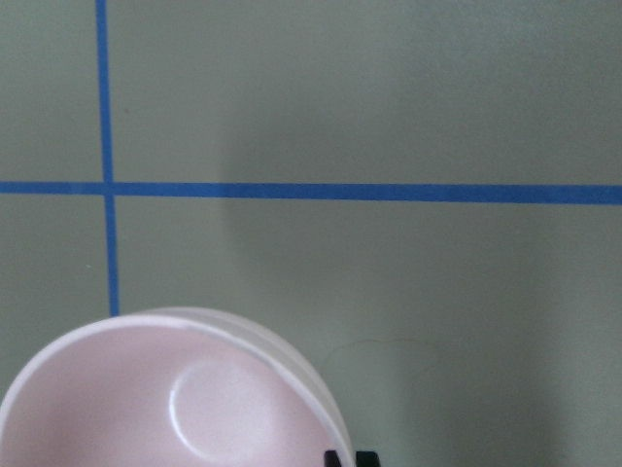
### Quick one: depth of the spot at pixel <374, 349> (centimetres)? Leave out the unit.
28.6

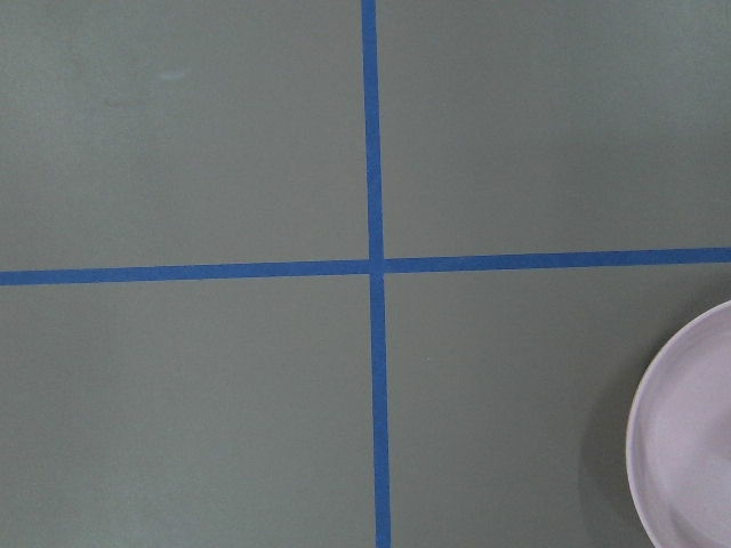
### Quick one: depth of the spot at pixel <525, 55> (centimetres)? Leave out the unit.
36.4

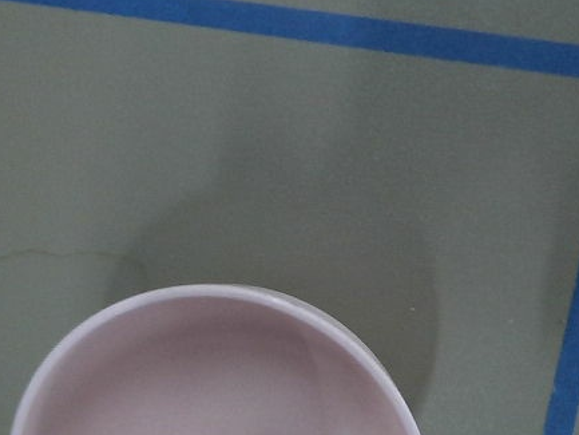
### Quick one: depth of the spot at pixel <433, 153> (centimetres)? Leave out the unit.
20.6

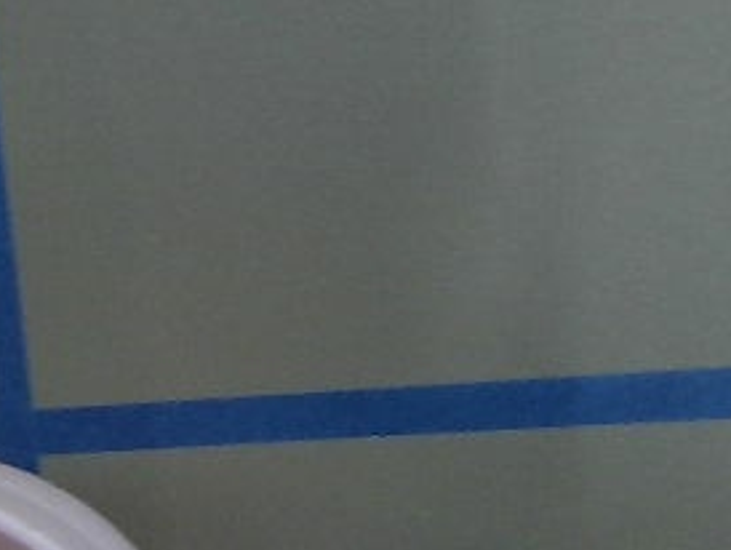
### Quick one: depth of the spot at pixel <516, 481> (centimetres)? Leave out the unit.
25.4

